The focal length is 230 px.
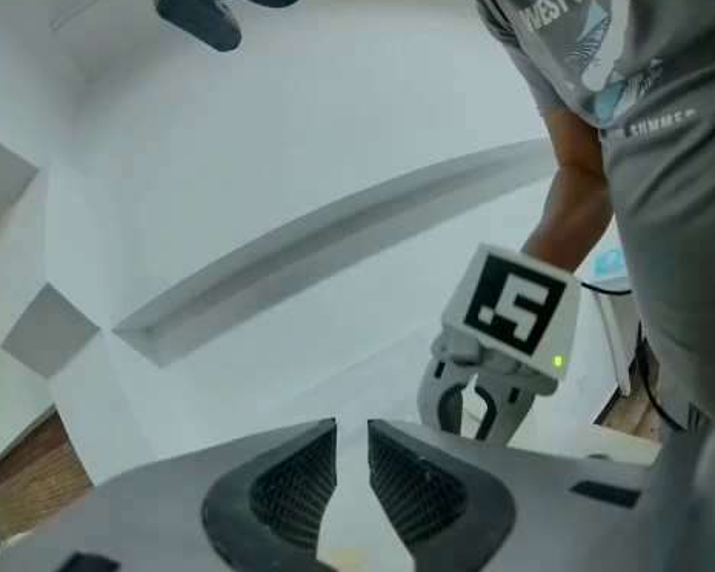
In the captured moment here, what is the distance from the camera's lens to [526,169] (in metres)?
0.909

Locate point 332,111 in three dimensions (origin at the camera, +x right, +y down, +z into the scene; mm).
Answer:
(-74, -538, 625)

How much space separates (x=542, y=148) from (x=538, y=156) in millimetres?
45

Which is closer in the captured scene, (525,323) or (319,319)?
(525,323)

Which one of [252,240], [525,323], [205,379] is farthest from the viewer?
[205,379]

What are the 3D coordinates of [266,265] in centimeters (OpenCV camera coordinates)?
(-28.2, -6.7, 69.5)

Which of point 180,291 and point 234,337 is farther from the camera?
point 234,337

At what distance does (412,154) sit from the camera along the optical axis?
2.082 feet

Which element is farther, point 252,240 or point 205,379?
point 205,379

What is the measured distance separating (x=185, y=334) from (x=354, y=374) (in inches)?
22.06

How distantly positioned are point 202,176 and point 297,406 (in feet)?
2.399

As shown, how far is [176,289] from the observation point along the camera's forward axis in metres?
0.530

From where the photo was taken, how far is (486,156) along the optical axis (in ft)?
2.466

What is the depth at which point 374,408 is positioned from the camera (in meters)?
0.657

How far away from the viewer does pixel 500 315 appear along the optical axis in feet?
0.441

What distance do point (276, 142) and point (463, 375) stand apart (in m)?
0.711

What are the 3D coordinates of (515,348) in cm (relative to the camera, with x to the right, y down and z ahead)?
(10.2, 3.9, 12.9)

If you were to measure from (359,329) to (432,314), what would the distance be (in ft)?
0.810

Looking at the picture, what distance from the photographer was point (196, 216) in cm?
53.5

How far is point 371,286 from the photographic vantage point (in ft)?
2.371

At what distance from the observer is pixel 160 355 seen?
61.3cm

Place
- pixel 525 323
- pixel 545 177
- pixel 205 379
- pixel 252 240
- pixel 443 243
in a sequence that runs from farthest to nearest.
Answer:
pixel 545 177
pixel 443 243
pixel 205 379
pixel 252 240
pixel 525 323

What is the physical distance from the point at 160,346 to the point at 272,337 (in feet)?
1.322
